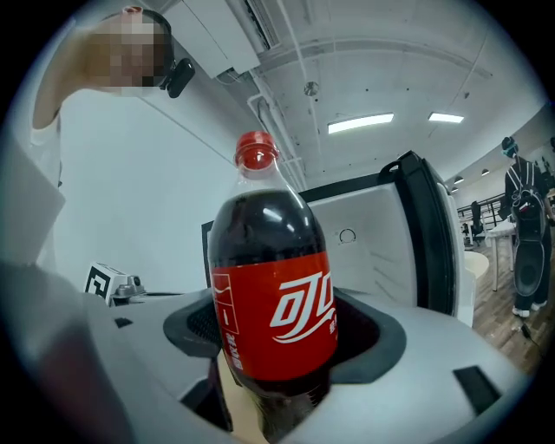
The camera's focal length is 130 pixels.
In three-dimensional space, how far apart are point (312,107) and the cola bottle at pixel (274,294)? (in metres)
2.267 metres

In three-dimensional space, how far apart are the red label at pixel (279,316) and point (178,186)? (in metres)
0.965 metres

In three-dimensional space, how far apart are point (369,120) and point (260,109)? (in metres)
1.743 metres

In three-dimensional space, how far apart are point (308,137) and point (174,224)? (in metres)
3.339 metres

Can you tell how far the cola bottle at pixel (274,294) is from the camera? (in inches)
2.0 inches

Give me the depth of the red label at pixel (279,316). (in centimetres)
5.1 centimetres

